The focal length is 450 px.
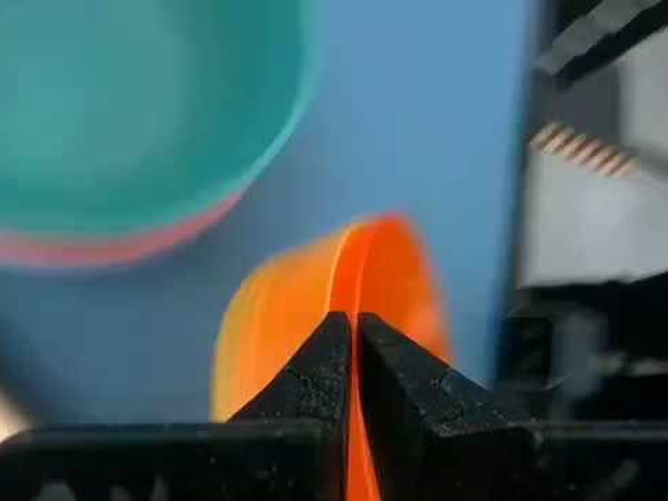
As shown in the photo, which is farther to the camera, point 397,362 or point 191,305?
point 191,305

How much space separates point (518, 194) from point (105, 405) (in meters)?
0.289

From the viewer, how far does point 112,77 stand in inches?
7.49

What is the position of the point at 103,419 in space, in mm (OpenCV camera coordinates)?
(-106, 78, 199)

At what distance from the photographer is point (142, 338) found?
216mm

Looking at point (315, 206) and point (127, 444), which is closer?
point (127, 444)

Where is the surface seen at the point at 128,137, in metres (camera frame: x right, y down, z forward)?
(-0.087, -0.048, 0.186)

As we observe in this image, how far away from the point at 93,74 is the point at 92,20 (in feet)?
0.087

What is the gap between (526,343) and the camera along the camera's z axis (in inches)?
11.06

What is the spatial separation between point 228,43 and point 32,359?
16.6cm

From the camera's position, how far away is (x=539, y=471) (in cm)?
3.7

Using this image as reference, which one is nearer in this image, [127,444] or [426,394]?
[127,444]

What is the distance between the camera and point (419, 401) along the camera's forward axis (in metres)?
0.065

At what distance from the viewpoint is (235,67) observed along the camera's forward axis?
19.2 cm

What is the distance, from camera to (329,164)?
0.277 metres

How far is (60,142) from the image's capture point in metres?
0.177

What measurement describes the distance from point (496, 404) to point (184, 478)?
0.046 m

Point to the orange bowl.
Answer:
[285, 315]
